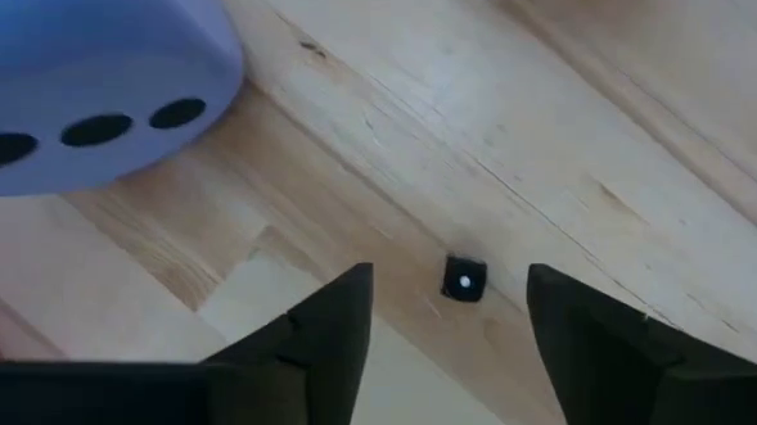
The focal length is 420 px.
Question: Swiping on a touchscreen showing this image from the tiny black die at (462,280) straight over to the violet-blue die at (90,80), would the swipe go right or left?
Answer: Left

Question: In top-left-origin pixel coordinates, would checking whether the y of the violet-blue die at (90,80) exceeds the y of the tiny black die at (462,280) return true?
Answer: No

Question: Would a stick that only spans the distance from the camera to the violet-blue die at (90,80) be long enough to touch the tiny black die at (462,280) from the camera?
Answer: No

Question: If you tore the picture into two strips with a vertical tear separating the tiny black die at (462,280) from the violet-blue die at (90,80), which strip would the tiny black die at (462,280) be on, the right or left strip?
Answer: Right

